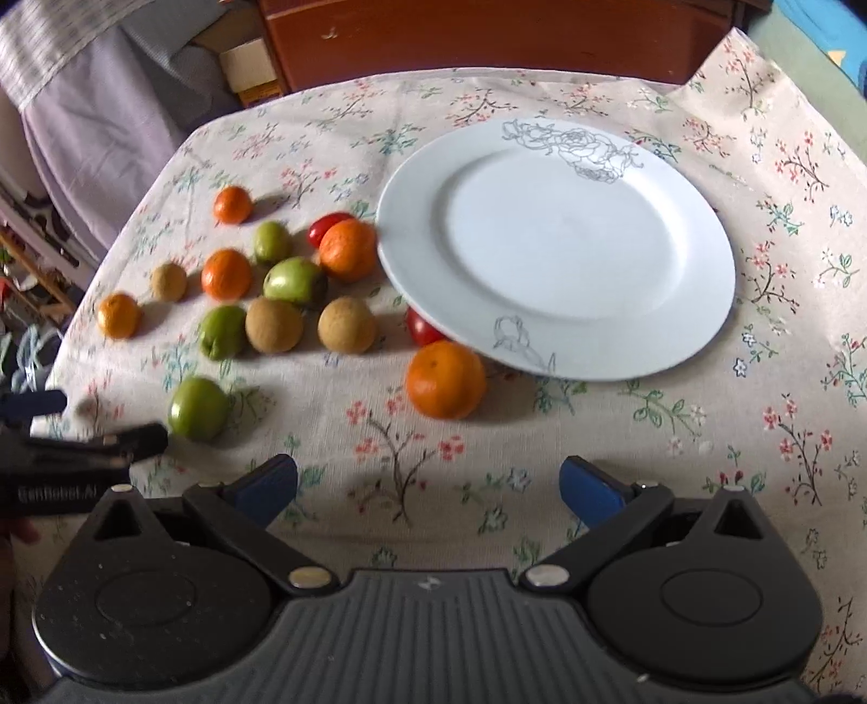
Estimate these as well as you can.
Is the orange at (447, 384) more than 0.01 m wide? yes
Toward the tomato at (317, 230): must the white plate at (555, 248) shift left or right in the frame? left
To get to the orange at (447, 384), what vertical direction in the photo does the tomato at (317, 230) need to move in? down
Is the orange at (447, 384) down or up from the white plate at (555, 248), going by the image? down
